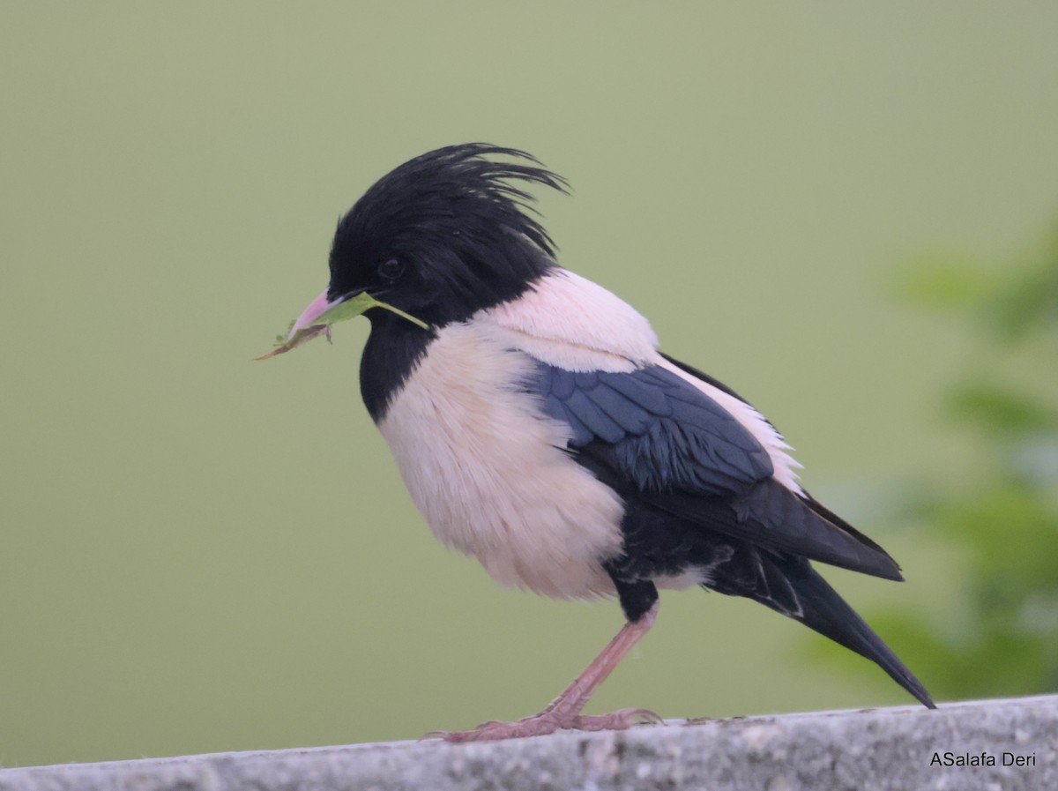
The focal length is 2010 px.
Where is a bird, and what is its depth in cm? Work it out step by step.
Location: (566, 423)
Opposite edges: (349, 212), (931, 704)
Size in the image = √((931 − 349)² + (704 − 212)²) = 762 px
Physical size ≈ 18.5 cm
Distance = focal length × physical size / size in the image = 2010 × 18.5 / 762 = 48.8 cm
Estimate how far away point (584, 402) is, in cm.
48.2
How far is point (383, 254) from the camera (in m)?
0.496
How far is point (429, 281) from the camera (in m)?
0.492
